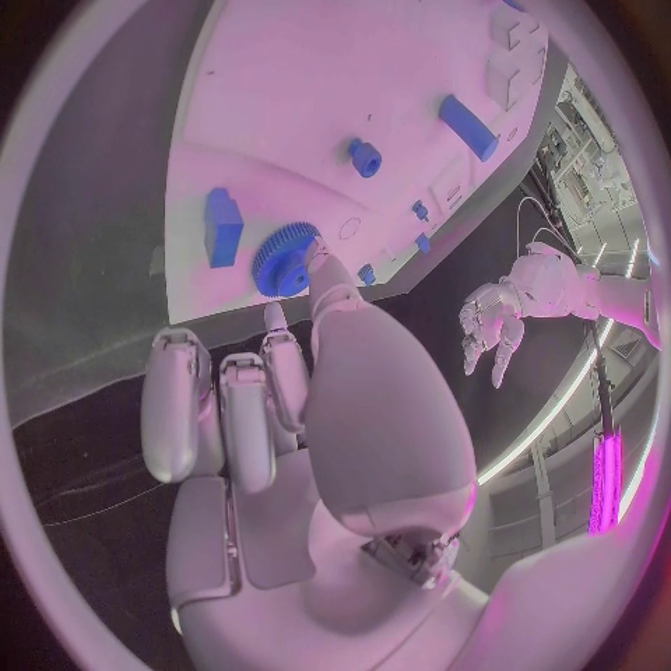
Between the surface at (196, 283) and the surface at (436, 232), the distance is 40.3 centimetres.
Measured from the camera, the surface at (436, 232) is 32.8 centimetres away.
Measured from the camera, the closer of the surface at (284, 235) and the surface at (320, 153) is the surface at (320, 153).
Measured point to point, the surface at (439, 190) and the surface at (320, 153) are 17.8 centimetres apart.
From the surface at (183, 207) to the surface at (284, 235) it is 6.4 centimetres.
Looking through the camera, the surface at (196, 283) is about 11.0 centimetres away.
